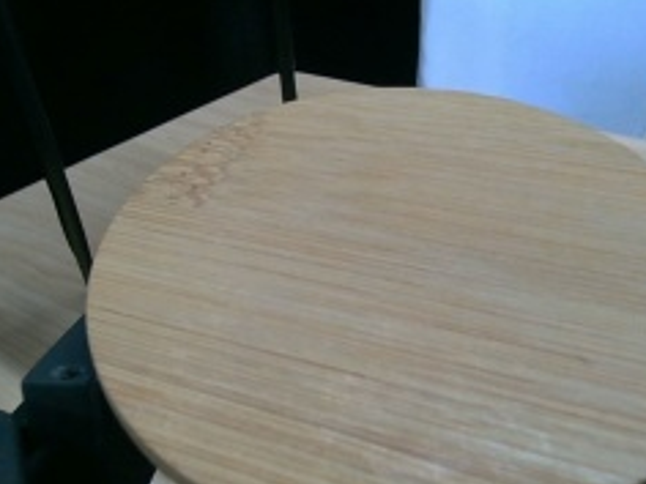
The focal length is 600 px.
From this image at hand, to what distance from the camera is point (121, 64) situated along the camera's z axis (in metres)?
1.346

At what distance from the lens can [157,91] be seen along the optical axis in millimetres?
1446

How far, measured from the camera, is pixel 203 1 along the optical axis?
4.853ft

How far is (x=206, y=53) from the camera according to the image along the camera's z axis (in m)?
1.529

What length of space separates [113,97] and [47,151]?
113.3 cm

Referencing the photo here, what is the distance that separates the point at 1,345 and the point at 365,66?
1557 millimetres

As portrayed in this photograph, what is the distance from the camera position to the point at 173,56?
4.783ft

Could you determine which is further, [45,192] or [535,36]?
[535,36]

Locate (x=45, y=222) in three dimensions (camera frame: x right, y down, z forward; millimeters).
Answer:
(-201, -14, 433)

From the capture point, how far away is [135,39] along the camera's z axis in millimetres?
1360

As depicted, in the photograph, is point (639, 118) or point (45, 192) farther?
point (639, 118)

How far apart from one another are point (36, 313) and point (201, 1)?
1299mm

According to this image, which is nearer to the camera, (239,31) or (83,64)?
(83,64)

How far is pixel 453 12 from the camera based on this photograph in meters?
1.830

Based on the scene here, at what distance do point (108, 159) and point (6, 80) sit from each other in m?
0.817

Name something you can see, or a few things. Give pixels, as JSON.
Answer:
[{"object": "jar", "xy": [409, 354]}]

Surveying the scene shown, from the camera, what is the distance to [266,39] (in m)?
1.642

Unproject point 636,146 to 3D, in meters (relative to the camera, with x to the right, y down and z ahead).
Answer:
(0.255, -0.078, 0.484)
